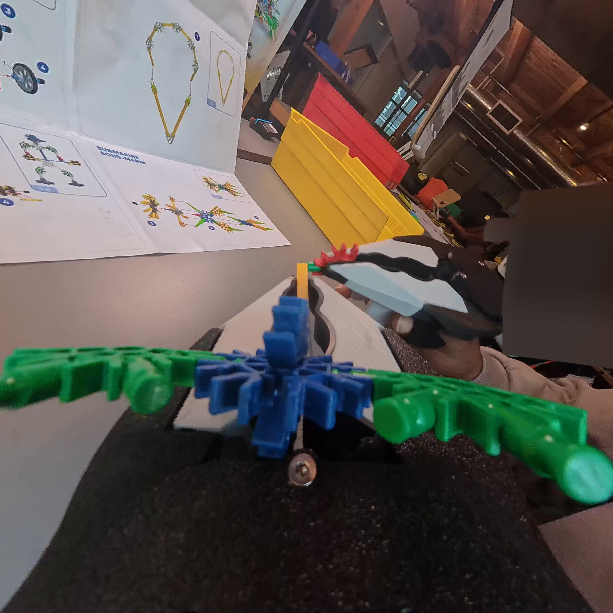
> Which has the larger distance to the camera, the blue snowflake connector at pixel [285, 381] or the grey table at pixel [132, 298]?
grey table
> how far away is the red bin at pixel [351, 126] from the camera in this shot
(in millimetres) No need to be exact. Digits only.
615
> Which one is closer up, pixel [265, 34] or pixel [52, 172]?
pixel [52, 172]
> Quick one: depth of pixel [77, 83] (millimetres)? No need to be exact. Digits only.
224
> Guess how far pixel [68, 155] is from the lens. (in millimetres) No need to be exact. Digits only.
220
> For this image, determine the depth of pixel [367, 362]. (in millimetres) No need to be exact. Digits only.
82
